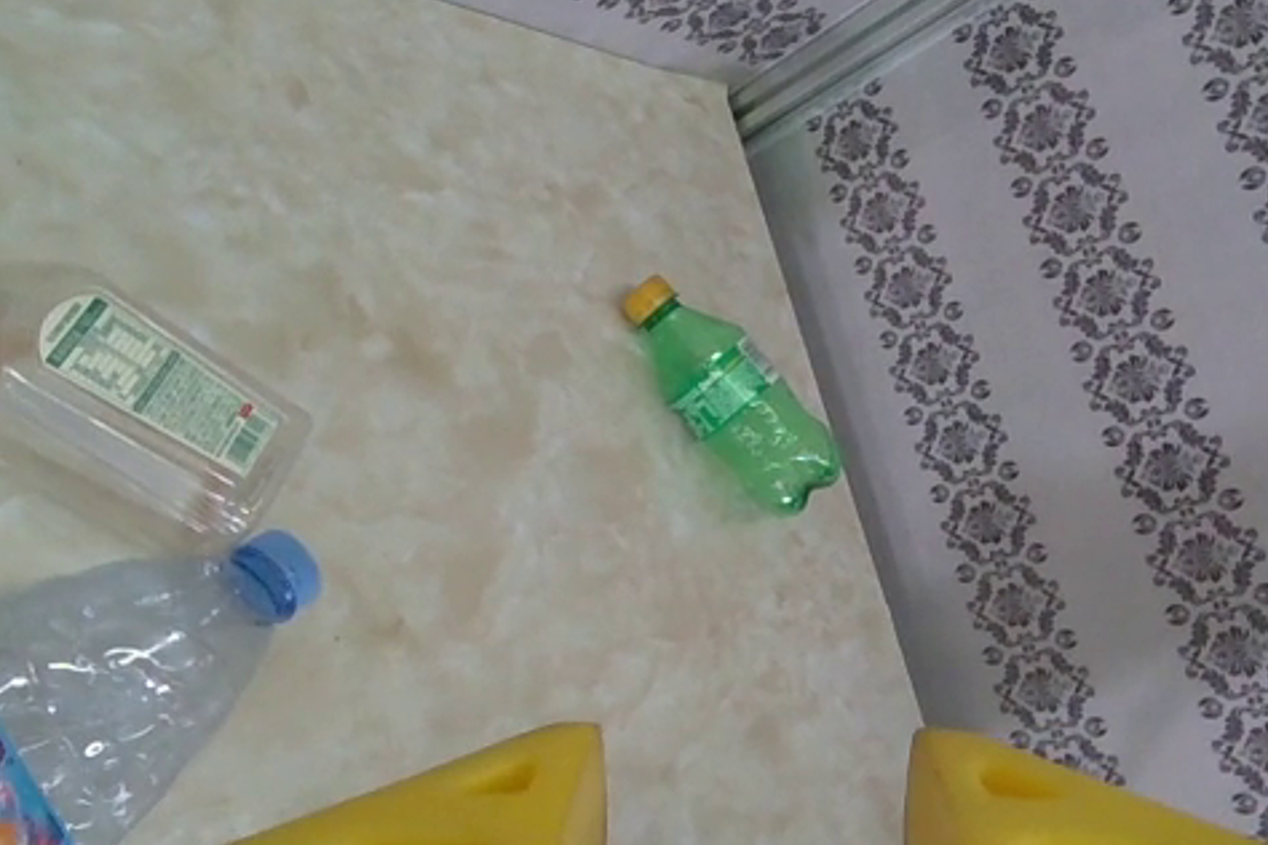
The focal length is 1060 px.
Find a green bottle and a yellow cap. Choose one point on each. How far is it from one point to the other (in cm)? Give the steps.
Green bottle: at (720, 383), depth ≈ 60.0 cm
Yellow cap: at (654, 295), depth ≈ 61.7 cm
Gap in the image plane ≈ 6.5 cm
Depth gap = 61.7 - 60.0 = 1.7 cm
Total distance = sqrt(gap in the image plane^2 + depth gap^2) = sqrt(6.5^2 + 1.7^2) = 6.7 cm
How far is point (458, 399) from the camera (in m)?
0.514
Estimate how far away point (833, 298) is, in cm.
80.8
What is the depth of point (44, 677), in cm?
30.4
